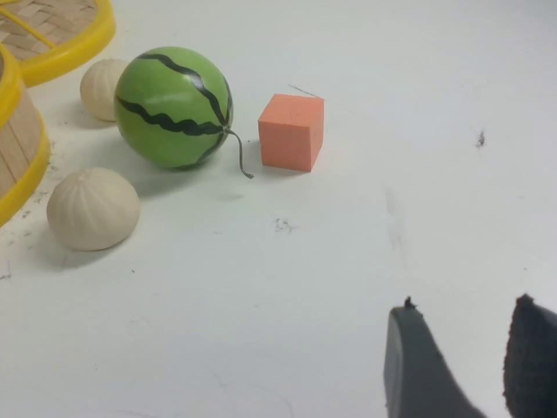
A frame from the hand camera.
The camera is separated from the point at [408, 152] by 35.3 centimetres.
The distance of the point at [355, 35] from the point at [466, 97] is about 13.2 centimetres.
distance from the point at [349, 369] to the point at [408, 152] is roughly 16.6 centimetres
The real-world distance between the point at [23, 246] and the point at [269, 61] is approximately 25.6 centimetres.
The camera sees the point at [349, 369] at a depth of 24.2 centimetres.
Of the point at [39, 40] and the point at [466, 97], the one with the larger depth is the point at [39, 40].
